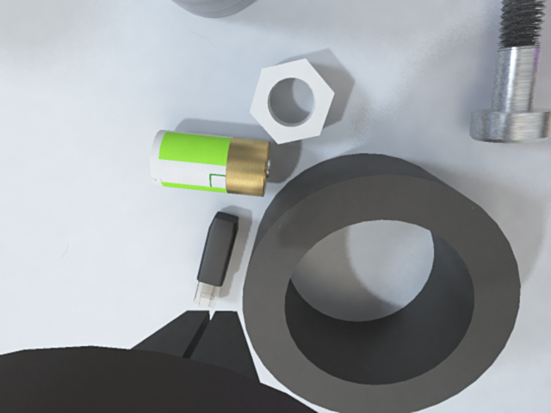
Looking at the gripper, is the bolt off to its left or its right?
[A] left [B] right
B
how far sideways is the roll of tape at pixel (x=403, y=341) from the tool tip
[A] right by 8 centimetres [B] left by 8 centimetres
A
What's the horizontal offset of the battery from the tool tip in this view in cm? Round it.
left by 1 centimetre
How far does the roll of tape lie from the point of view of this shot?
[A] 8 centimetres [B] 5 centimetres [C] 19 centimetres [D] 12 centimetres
C
